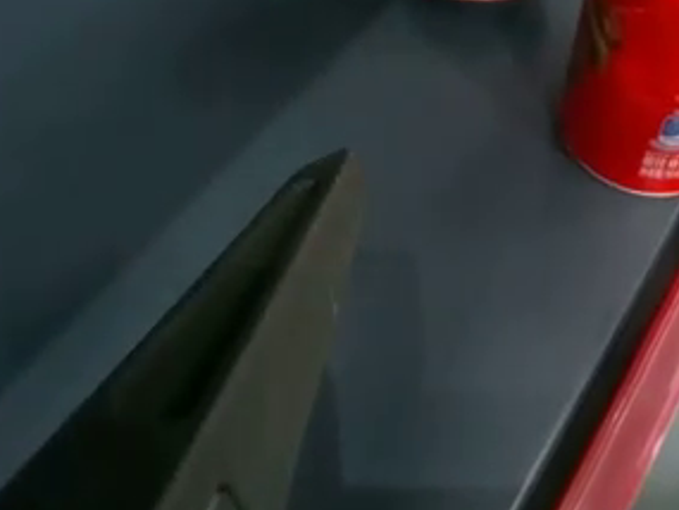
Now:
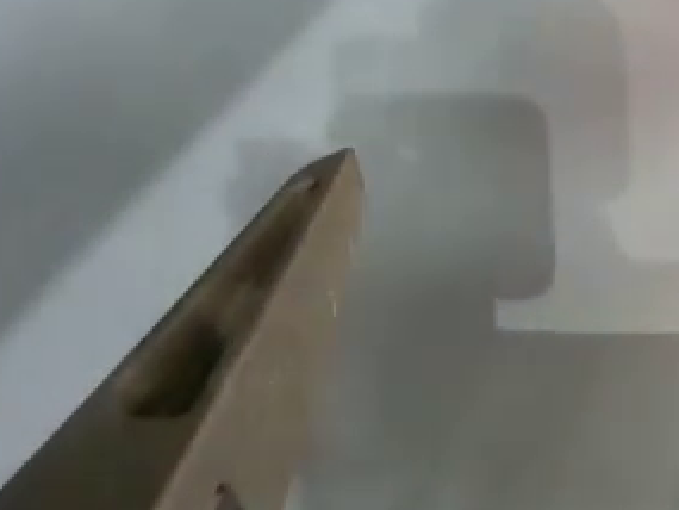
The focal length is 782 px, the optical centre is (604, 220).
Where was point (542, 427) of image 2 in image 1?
[479, 339]
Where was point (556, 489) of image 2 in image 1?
[494, 375]
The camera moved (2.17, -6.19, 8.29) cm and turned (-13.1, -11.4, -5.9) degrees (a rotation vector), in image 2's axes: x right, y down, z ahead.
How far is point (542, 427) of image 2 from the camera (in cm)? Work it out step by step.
Same point in image 1: (479, 339)
Lens distortion: small
Without the rotation = (479, 339) rotated by (13.1, 11.4, 5.9) degrees = (634, 153)
Shift in y = 153 - 427 = -274 px
Pixels from centre = 153 - 220 = -67 px
Depth = (focal length * move down - pixels from centre * move ahead) / shift = (782 * (-6.19) - (-67) * 8.29) / (-274) = (-4840.58 - (-555.43)) / (-274) = -4285.15 / (-274) = 15.6 cm
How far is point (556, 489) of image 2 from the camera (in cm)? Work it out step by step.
Same point in image 1: (494, 375)
Lens distortion: small
Without the rotation = (494, 375) rotated by (13.1, 11.4, 5.9) degrees = (646, 190)
Shift in y = 190 - 489 = -299 px
Pixels from centre = 190 - 220 = -30 px
Depth = (focal length * move down - pixels from centre * move ahead) / shift = (782 * (-6.19) - (-30) * 8.29) / (-299) = (-4840.58 - (-248.7)) / (-299) = -4591.88 / (-299) = 15.4 cm
